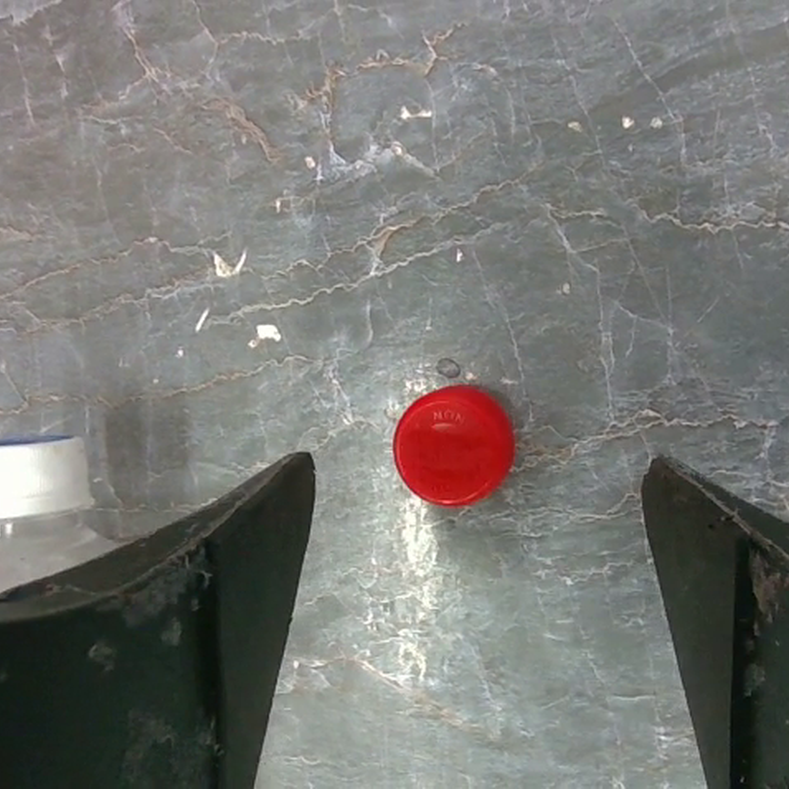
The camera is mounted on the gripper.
Should the white cap at (32, 476) go left or right if it is to be horizontally centred in this photo?
right
Which direction, right or left, gets the red cap at (453, 438) over to the white cap at (32, 476)?
left
Assess: is the red cap at (453, 438) too wide for a finger spread of 2.1 inches? Return a boolean.
false
